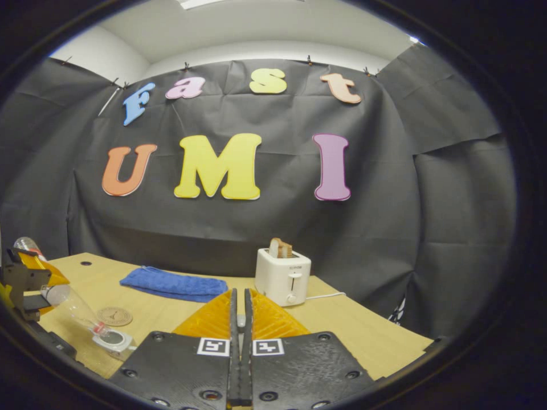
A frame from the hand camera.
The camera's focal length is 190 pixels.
Please determine whether the pale wooden desk at x=151, y=313 is closer to the camera than the coaster at x=114, y=316. Yes or no?
Answer: no
Can you measure the pale wooden desk at x=151, y=313 to the point at x=170, y=126?
Answer: approx. 33.7 inches
Which lies at the greater depth: the blue towel at x=174, y=283 or the point at x=170, y=126?
Answer: the point at x=170, y=126
